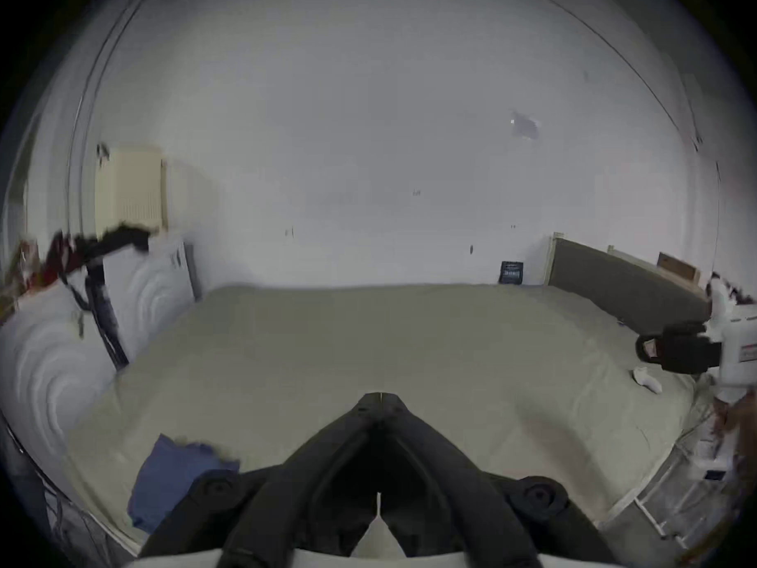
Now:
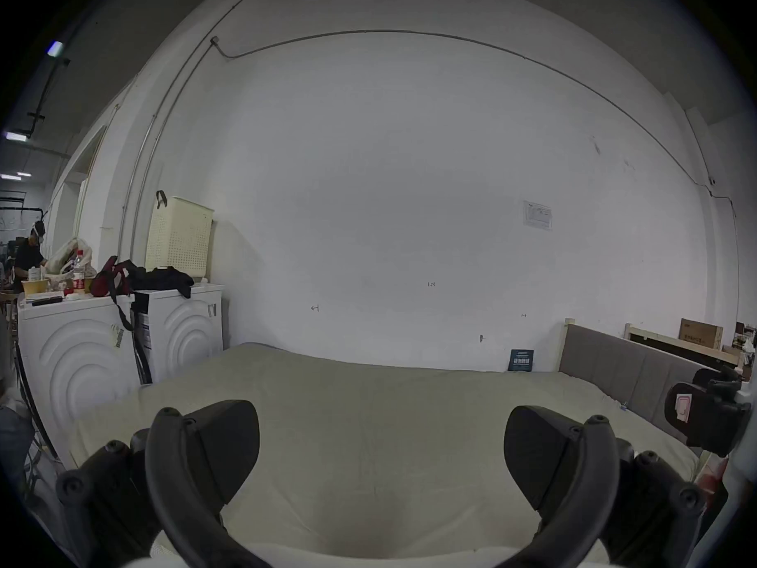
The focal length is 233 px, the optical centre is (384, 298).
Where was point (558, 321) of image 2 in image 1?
[546, 235]
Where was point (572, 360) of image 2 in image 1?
[562, 274]
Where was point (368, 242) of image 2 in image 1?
[341, 152]
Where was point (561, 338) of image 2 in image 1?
[550, 252]
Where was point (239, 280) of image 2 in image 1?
[200, 219]
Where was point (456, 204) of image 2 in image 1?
[439, 109]
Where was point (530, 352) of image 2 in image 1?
[520, 265]
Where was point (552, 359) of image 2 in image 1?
[542, 272]
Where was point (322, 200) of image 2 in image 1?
[285, 113]
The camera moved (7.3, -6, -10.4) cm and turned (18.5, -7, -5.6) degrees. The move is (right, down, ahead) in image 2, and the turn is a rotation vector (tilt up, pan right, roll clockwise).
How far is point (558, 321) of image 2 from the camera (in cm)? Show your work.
In image 1: (546, 235)
Lens distortion: too large to triangulate
Estimated depth ≈ 125.2 cm
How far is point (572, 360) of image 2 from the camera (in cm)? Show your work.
In image 1: (562, 274)
Lens distortion: too large to triangulate
Estimated depth ≈ 106.7 cm
